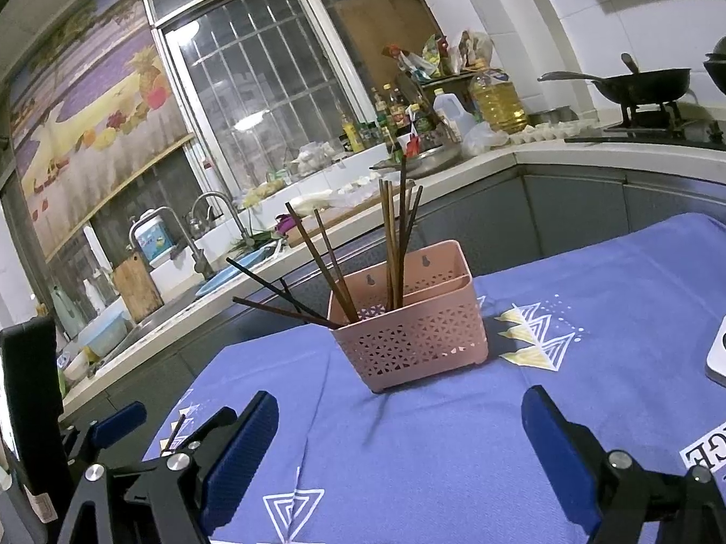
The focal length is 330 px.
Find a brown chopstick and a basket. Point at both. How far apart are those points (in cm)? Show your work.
Brown chopstick: pixel (329, 324), depth ≈ 34.8 cm
Basket: pixel (436, 335), depth ≈ 35.5 cm
Offset across the image ≈ 11.6 cm
Depth offset = 35.5 − 34.8 = 0.7 cm
Straight-line distance = √(offset across the image² + depth offset²) = √(11.6² + 0.7²) = 11.6 cm
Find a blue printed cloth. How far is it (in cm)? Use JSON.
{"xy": [409, 509], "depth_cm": 25.5}
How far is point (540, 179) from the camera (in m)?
0.836
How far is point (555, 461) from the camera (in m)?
0.090
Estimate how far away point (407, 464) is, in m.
0.298
